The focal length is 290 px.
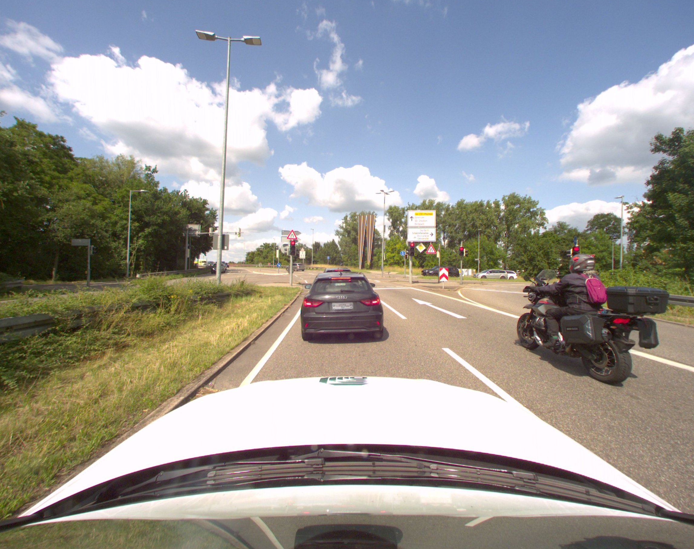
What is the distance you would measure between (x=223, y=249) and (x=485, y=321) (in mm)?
9231

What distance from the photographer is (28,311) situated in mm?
3780

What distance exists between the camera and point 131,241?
31.1 m

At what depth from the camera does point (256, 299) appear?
11.8 metres

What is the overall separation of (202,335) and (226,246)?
5.97 m

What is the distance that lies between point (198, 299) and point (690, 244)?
26055mm

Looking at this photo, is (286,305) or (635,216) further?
(635,216)

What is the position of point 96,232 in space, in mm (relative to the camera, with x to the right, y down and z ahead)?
(-19962, -3324, 22719)

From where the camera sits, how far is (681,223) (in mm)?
17818

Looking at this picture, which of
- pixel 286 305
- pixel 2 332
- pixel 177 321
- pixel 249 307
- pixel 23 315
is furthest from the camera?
pixel 286 305

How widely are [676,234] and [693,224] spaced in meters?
0.96

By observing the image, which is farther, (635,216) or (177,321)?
(635,216)

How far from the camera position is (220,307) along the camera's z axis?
9.40m

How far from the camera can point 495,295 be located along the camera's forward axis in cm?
1493

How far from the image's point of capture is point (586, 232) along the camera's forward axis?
79.1 meters

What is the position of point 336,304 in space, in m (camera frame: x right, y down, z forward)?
(-0.22, 0.58, 5.88)

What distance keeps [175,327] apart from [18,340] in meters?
2.45

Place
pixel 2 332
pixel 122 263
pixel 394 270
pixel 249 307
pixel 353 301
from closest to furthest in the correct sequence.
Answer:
pixel 2 332 < pixel 353 301 < pixel 249 307 < pixel 122 263 < pixel 394 270

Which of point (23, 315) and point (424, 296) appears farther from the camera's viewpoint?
point (424, 296)

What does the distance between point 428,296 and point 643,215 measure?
33.6 meters

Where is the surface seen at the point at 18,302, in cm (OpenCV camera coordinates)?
(-456, 38, 396)

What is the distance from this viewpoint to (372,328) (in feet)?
19.2

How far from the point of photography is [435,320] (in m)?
8.29
